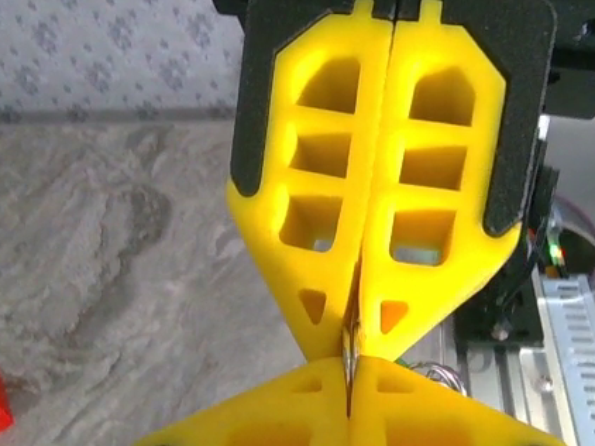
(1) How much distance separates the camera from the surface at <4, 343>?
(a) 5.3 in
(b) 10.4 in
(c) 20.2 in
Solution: (c)
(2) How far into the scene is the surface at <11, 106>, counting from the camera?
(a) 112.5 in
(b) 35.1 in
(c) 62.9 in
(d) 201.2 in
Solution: (b)
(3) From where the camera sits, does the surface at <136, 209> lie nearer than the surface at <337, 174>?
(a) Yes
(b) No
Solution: (b)
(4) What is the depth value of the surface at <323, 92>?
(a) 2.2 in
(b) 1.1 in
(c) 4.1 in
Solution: (c)
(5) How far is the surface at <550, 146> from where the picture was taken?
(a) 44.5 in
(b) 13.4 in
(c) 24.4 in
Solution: (c)
